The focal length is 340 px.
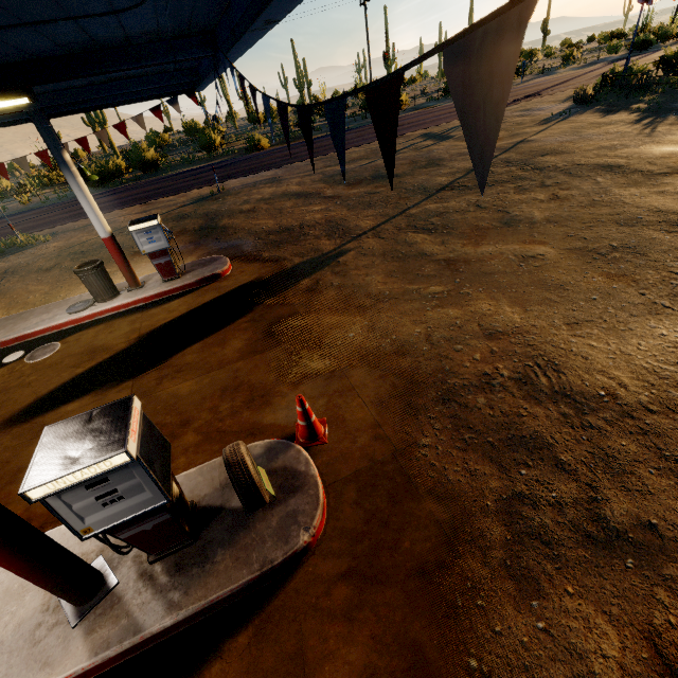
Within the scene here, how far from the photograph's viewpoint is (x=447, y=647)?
264 cm

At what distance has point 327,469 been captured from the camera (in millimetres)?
3953

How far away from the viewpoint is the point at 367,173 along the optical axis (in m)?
14.5

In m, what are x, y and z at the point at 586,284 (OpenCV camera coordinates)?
(4.40, -0.97, 6.03)

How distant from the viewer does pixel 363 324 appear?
244 inches

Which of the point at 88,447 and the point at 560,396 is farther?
the point at 560,396

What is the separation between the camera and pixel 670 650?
93.0 inches

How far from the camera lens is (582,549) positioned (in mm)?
2959

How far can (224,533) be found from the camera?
3.35 metres

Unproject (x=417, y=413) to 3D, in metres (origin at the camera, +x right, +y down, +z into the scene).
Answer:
(1.04, 0.98, 4.46)

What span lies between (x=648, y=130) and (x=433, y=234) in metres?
10.5

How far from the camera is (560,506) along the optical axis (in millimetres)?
3238

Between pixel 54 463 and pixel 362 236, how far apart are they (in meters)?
8.49

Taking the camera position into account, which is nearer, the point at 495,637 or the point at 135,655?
the point at 495,637

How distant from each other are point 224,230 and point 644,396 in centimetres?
1186

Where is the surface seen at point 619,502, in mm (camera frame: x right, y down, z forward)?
(2609, 1524, 3156)

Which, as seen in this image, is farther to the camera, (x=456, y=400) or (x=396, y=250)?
(x=396, y=250)

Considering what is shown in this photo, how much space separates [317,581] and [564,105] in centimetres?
2557

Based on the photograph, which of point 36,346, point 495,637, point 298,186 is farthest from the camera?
point 298,186

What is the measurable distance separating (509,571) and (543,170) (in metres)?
12.2

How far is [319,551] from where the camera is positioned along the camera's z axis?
3.27m

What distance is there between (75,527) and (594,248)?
903cm

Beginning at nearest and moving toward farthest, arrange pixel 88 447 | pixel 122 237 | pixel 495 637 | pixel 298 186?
pixel 88 447 < pixel 495 637 < pixel 122 237 < pixel 298 186
